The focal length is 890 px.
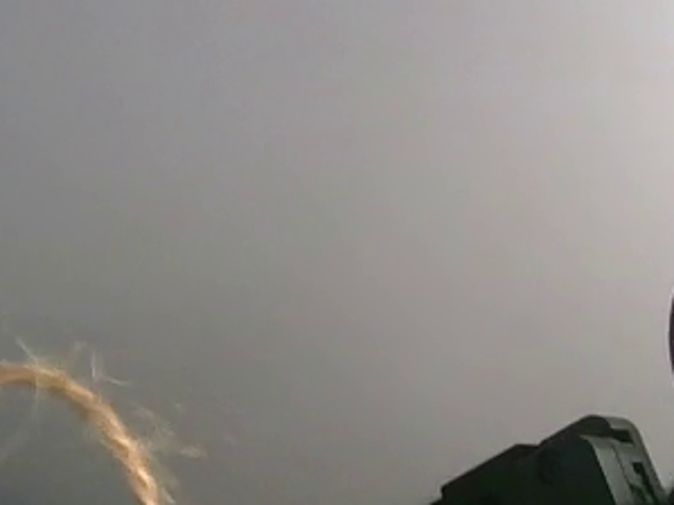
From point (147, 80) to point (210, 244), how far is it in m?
0.142

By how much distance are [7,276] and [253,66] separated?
29.4cm

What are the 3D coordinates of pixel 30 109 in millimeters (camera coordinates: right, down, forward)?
(-255, -118, 797)

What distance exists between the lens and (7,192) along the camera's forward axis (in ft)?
2.667

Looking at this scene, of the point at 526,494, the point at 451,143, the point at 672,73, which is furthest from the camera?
the point at 451,143

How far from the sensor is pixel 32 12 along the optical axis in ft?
2.574

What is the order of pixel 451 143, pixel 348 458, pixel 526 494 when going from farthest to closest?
pixel 348 458
pixel 451 143
pixel 526 494

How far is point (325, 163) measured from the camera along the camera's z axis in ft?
2.407

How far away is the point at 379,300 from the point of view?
73.6cm

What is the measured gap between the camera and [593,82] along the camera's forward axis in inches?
26.29

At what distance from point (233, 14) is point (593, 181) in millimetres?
314

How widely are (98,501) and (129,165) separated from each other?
31.0 cm

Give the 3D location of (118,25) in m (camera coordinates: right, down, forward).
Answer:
(-0.174, -0.181, 0.766)

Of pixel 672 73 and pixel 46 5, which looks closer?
pixel 672 73

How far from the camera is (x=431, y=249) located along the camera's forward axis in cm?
71.9

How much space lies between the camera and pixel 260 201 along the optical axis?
75.3 cm

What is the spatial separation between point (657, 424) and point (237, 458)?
0.365 meters

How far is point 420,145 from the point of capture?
0.711 m

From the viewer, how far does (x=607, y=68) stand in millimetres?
663

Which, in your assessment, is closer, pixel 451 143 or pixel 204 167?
pixel 451 143

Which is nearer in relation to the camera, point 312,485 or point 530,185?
point 530,185

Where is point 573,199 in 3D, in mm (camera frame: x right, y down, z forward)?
(185, -41, 683)

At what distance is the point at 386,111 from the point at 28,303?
1.201 ft
